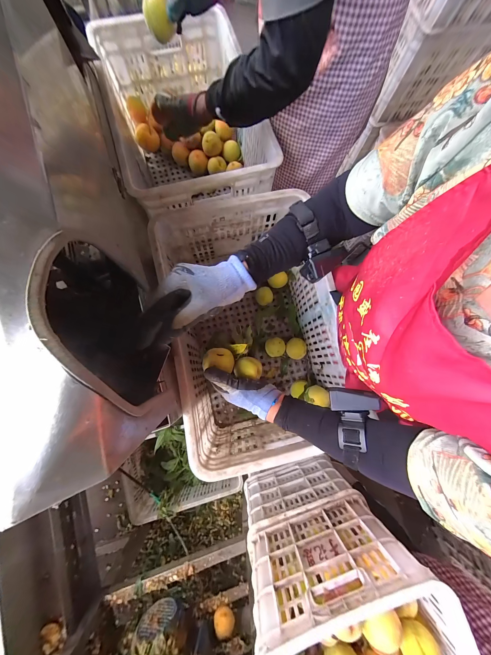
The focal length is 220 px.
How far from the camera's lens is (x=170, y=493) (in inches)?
45.57

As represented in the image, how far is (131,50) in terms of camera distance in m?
0.621

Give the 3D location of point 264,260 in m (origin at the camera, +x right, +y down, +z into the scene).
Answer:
(0.026, -0.090, 0.299)

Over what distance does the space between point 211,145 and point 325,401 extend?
880mm

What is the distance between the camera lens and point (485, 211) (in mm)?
155

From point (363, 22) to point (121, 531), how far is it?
2.103 metres

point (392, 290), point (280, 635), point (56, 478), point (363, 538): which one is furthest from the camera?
point (363, 538)

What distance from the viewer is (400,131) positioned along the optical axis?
0.744 feet

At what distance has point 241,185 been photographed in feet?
1.782

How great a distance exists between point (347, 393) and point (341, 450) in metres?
0.083

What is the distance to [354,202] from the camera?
0.288 metres

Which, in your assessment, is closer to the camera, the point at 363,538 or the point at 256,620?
the point at 256,620

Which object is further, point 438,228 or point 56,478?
point 438,228

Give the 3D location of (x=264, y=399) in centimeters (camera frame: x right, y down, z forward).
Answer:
(3.4, 12.8, 39.6)

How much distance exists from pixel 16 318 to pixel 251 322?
609 millimetres

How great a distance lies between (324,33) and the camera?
0.334 metres

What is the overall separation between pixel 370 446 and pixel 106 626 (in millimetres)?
1202

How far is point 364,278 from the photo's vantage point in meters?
0.277

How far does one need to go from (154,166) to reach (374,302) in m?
0.920

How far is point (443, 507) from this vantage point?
0.205m

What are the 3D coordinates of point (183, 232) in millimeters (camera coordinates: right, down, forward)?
(-147, -226, 526)

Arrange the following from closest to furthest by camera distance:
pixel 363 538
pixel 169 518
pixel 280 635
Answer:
pixel 280 635 → pixel 363 538 → pixel 169 518

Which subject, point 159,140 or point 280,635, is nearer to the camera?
point 280,635
